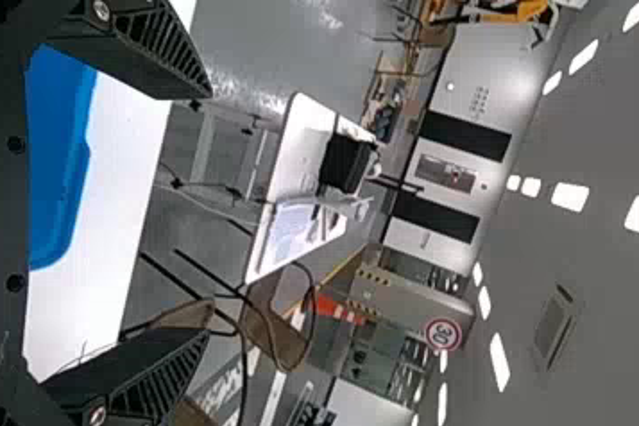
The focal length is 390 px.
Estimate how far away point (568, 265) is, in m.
4.096
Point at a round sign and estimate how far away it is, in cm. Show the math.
Pixel: (443, 328)
Endpoints: (426, 334), (460, 334)
Size in pixels = 460 − 426 = 34 px
Actual size ≈ 44.0 cm
Depth = focal length × actual size ÷ size in pixels = 390 × 44.0 ÷ 34 = 504.7 cm
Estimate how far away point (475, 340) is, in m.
6.758
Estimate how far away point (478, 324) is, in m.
6.976
